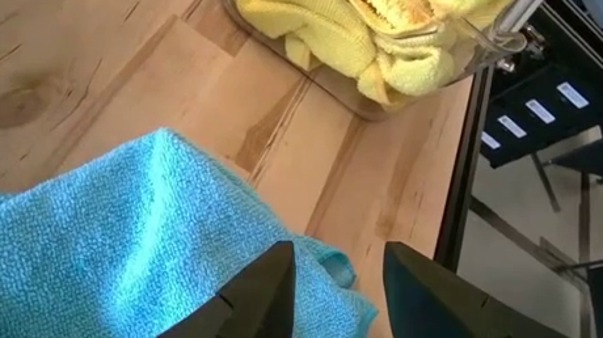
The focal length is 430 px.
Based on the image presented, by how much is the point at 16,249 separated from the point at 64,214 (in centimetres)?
2.1

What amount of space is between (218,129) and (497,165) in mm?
536

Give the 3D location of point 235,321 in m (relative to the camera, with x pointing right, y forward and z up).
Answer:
(-0.010, 0.064, -0.023)

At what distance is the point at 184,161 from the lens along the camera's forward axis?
18.3 cm

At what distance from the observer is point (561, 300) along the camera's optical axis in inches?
66.42

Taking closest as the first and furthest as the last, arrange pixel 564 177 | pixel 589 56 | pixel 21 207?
pixel 21 207 → pixel 589 56 → pixel 564 177

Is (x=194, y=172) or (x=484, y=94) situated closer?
(x=194, y=172)

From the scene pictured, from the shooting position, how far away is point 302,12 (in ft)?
0.812

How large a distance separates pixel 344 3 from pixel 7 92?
173 mm

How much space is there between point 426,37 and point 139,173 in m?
0.159

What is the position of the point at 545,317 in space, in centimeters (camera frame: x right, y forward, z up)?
(95.0, 160.2, -57.9)

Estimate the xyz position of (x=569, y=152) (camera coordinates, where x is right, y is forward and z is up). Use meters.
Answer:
(1.278, 2.004, 0.077)

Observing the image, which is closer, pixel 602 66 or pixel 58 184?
pixel 58 184

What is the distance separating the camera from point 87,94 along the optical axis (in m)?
0.217

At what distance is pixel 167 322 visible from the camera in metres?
0.172

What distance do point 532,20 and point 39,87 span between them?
19.62 inches

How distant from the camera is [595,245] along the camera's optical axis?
1.944m

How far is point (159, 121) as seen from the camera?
23.1 cm

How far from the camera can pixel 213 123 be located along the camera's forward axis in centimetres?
24.6

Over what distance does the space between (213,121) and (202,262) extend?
0.098 meters

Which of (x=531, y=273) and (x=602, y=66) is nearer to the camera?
(x=602, y=66)

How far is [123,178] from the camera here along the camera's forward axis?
18.5cm

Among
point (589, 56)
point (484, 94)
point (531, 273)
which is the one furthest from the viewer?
point (531, 273)
